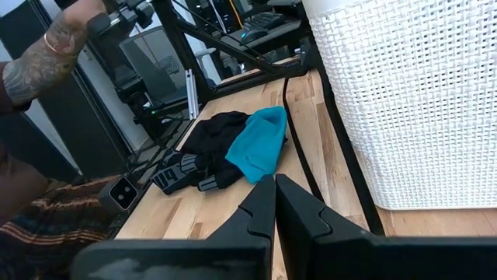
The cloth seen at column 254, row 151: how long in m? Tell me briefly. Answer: 0.119 metres.
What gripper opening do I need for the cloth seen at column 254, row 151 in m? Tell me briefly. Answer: I'd estimate 0.064 metres.
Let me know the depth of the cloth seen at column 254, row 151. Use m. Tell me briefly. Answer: Around 0.379 metres.
